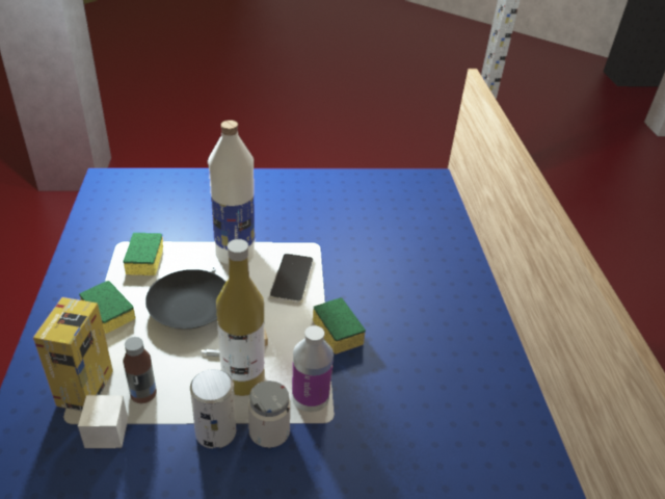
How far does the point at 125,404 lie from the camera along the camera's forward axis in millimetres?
1020

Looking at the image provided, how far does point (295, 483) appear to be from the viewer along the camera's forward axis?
0.973m

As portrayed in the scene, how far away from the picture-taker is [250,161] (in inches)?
48.62

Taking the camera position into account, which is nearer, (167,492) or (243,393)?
(167,492)

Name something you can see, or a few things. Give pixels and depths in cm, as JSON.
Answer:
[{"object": "bottle", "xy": [312, 371], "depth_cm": 101.2}, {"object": "can", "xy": [213, 408], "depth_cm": 93.9}, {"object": "bowl", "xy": [185, 298], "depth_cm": 126.1}]

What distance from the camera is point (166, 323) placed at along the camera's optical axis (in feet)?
3.892

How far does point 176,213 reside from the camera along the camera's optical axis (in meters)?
1.487

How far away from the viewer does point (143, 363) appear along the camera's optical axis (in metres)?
1.014

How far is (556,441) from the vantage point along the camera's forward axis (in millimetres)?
1069

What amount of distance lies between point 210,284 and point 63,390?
14.31 inches

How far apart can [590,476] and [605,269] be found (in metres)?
1.555

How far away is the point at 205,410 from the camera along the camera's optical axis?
37.11 inches

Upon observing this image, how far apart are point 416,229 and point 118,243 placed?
26.54 inches

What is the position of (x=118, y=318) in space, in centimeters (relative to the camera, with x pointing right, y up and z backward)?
(-40.2, -13.0, -118.1)

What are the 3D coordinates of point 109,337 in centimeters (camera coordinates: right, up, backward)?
(-41.7, -16.4, -117.4)

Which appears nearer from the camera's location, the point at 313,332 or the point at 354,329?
the point at 313,332

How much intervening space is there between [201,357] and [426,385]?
0.407 metres
